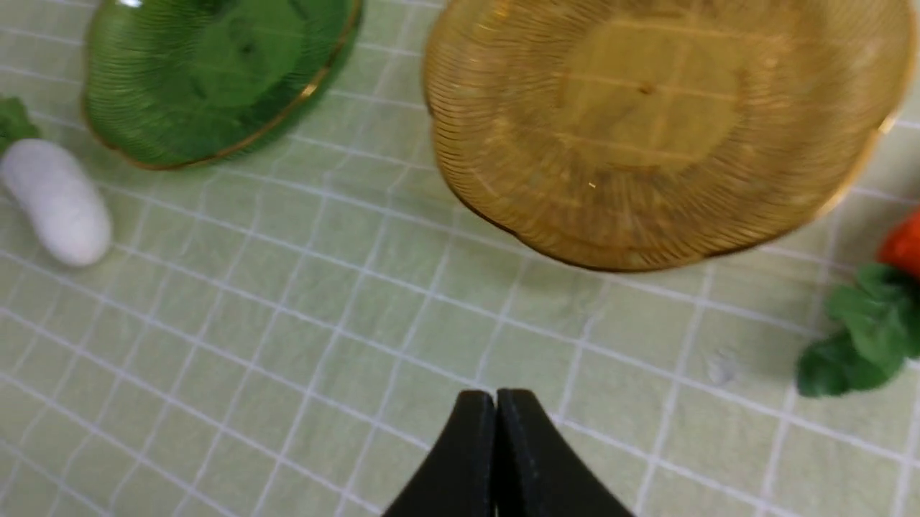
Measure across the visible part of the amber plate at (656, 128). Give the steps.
True size ≈ 22.8 cm
Edge pixels: (433, 135), (879, 135)
Apparent size = 879 - 433 = 446 px
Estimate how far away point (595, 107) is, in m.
0.396
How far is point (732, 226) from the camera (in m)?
0.327
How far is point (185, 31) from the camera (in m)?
0.539
